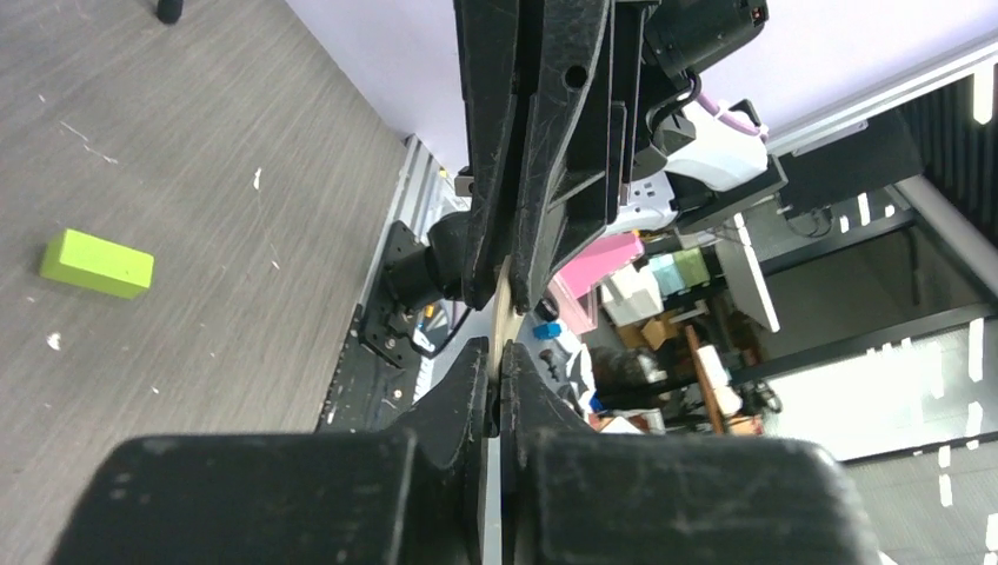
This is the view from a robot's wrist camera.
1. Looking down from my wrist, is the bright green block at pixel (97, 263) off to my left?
yes
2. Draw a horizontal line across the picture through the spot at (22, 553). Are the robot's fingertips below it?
No.
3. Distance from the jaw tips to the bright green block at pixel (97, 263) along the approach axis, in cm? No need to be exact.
The bright green block at pixel (97, 263): 13 cm.
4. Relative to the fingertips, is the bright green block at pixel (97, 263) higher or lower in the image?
The bright green block at pixel (97, 263) is higher in the image.
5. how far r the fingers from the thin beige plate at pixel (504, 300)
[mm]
roughly 14 mm
